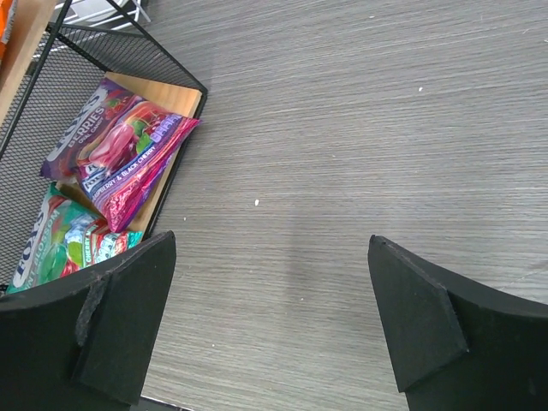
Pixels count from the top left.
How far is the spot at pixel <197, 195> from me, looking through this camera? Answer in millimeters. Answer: I'd estimate 337 millimeters.
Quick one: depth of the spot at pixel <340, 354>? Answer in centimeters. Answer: 25.7 centimeters, roughly.
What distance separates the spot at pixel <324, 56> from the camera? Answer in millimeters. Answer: Maybe 319 millimeters.
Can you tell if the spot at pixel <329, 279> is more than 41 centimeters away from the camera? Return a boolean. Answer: False
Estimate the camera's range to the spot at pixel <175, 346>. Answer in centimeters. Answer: The camera is 31.0 centimeters from the spot at pixel <175, 346>.
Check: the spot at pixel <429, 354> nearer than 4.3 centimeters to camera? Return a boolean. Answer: False
